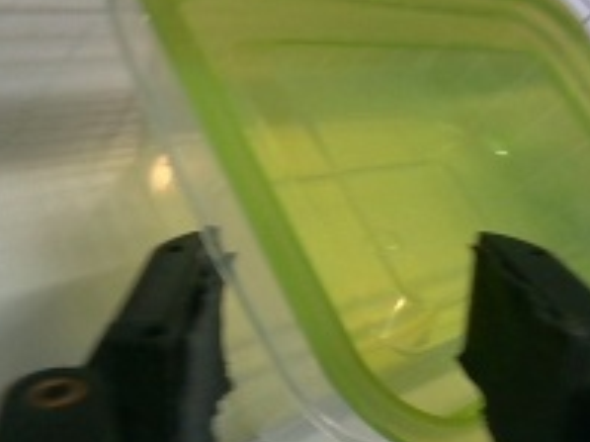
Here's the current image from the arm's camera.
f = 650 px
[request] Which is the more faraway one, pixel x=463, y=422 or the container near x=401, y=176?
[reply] the container near x=401, y=176
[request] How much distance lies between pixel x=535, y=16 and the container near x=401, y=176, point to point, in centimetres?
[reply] approx. 6.8 cm
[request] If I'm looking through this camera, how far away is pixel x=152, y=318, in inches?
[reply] approx. 3.0 in
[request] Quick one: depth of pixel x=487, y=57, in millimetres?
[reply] approx. 202 mm
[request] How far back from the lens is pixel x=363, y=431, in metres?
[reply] approx. 0.081 m
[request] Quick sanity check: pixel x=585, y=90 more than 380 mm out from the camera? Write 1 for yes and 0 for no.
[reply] 0
